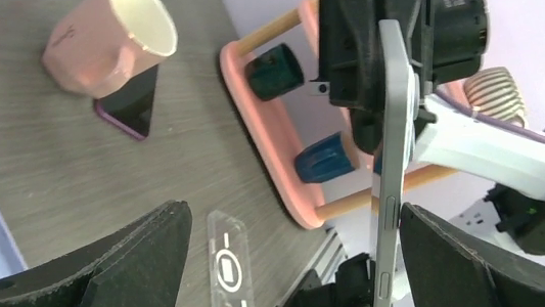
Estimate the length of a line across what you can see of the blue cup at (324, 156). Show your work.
True span ≈ 7.6 cm
Edge pixels: (317, 142), (335, 178)
Span in the image = √((335 - 317)² + (178 - 142)²) = 40 px
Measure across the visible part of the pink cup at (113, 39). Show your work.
True span ≈ 12.6 cm
Edge pixels: (59, 83), (160, 1)
Span in the image = √((160 - 59)² + (83 - 1)²) = 130 px
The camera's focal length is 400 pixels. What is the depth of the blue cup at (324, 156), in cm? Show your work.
Depth = focal length · true span / span in the image = 400 · 7.6 / 40 = 76.0 cm
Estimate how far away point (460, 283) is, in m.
0.090
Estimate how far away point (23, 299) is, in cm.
5.7
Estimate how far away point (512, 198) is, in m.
0.470
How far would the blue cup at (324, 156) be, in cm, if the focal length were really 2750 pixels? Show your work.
Depth = focal length · true span / span in the image = 2750 · 7.6 / 40 = 522.5 cm
